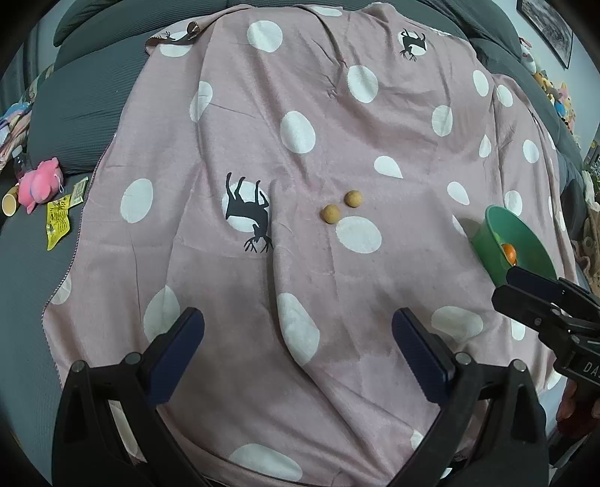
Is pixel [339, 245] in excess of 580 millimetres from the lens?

No.

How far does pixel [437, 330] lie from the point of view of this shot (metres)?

I'd say 0.205 metres.

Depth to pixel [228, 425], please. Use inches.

Approximately 5.7 inches.

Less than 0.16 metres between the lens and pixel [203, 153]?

No.

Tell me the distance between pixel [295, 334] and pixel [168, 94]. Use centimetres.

Approximately 40.6 centimetres.

